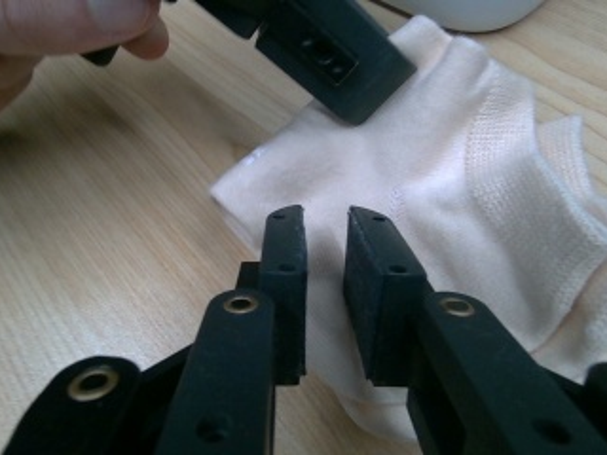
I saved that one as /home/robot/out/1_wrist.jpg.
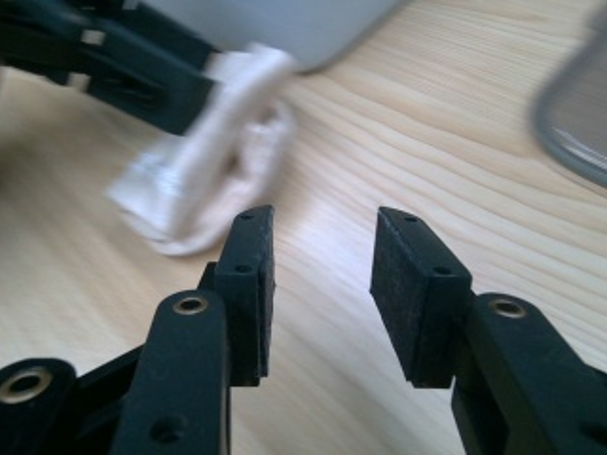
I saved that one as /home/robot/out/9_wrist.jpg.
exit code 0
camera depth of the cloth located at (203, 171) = 15 centimeters
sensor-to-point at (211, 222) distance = 16 centimeters
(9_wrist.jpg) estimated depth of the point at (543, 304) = 14 centimeters
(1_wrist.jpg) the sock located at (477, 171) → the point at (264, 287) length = 6 centimeters
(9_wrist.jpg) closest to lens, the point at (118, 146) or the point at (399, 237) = the point at (399, 237)
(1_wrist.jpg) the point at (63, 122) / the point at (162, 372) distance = 14 centimeters
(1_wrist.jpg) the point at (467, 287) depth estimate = 10 centimeters
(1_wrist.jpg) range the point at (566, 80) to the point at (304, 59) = 11 centimeters
